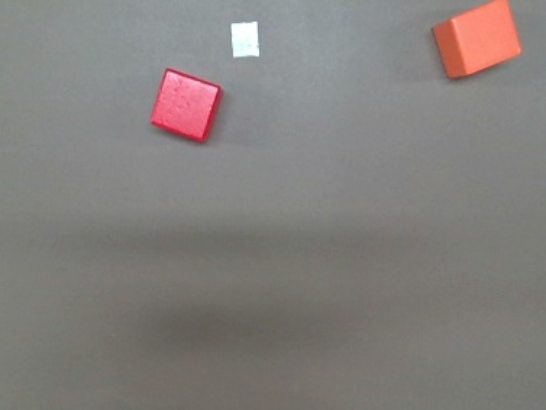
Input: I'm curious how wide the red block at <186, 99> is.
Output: 52 millimeters
